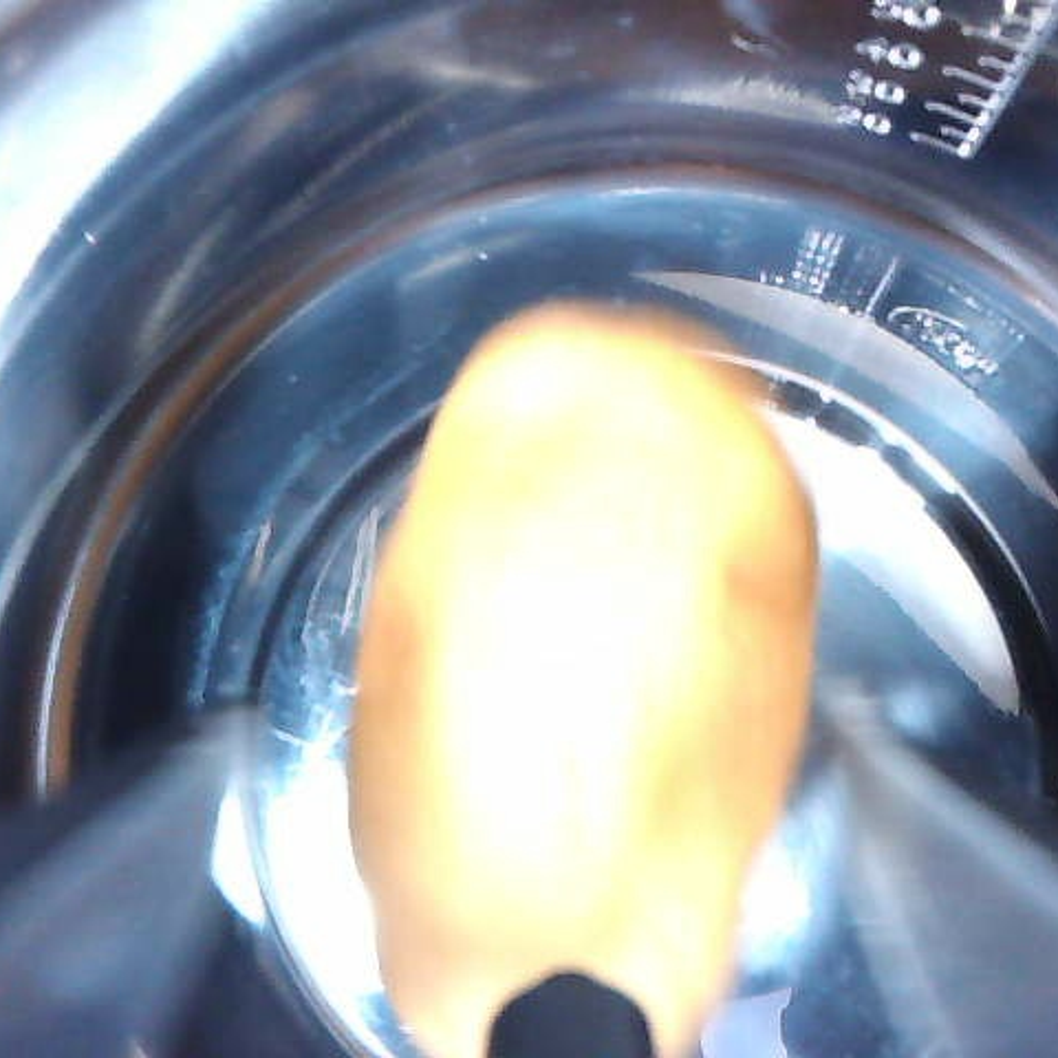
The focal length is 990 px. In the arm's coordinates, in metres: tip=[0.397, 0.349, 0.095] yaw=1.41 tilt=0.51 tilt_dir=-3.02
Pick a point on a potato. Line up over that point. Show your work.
Potato: at (585, 730)
Spot straight below the gripper: (556, 717)
Gap right in the picture: about 0.009 m
Gap up in the picture: about 0.001 m
Picture right, in the arm's axes = (cos(yaw), sin(yaw)) = (cos(1.41), sin(1.41)) = (0.160, 0.987)
Picture up, in the arm's axes = (-sin(yaw), cos(yaw)) = (-0.987, 0.160)
Move = gap right * picture right + gap up * picture up = 0.009 * (0.160, 0.987) + 0.001 * (-0.987, 0.160) = (0.000, 0.009) m
New position = tip + move = (0.397, 0.349) + (0.000, 0.009) = (0.397, 0.358) m
Length of the move = sqrt(0.000^2 + 0.009^2) = 0.009 m
Already lined up (within 0.02 m)? 0.009 < 0.02, so yes
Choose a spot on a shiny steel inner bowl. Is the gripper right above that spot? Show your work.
Shiny steel inner bowl: at (36, 441)
Spot straight below the gripper: (556, 717)
Gap right in the picture: about -0.070 m
Gap up in the picture: about 0.035 m
Picture right, in the arm's axes = (cos(yaw), sin(yaw)) = (cos(1.41), sin(1.41)) = (0.160, 0.987)
Picture up, in the arm's axes = (-sin(yaw), cos(yaw)) = (-0.987, 0.160)
Move = gap right * picture right + gap up * picture up = -0.070 * (0.160, 0.987) + 0.035 * (-0.987, 0.160) = (-0.046, -0.063) m
New position = tip + move = (0.397, 0.349) + (-0.046, -0.063) = (0.351, 0.286) m
Length of the move = sqrt((-0.046)^2 + (-0.063)^2) = 0.078 m
Lined up (within 0.02 m)? 0.078 >= 0.02, so no
